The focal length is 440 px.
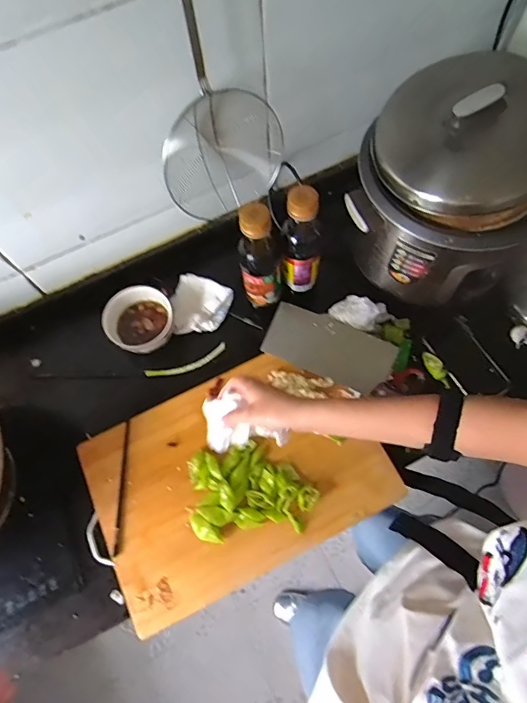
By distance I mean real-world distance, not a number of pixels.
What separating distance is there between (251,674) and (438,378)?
113.8 centimetres

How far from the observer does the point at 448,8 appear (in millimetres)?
736

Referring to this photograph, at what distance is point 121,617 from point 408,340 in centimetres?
63.1

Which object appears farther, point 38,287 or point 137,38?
point 38,287

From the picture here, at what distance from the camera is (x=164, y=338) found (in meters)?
0.762

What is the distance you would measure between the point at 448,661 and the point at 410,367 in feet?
1.601

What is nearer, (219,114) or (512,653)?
(512,653)

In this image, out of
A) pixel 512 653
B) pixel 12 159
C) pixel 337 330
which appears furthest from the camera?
pixel 337 330

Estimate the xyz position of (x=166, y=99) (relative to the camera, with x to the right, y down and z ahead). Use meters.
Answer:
(-0.125, -0.326, 0.568)

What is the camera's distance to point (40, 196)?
62.5 centimetres

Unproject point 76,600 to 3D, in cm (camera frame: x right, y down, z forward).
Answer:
(-27.6, 36.8, 64.9)

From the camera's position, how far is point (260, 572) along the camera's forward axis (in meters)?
0.636

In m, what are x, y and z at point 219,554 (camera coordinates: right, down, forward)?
(-0.064, 0.296, 0.643)

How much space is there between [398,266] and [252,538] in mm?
470

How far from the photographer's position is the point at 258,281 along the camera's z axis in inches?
27.24

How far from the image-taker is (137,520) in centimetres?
66.5

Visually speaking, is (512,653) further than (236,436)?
No

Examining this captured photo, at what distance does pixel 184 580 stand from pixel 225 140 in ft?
2.155

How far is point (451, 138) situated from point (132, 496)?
680 mm

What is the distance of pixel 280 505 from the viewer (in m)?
0.651

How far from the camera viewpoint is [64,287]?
31.34 inches

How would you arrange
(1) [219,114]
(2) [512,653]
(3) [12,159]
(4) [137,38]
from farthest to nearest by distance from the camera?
(1) [219,114] > (3) [12,159] > (4) [137,38] > (2) [512,653]

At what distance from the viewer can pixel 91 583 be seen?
655 mm
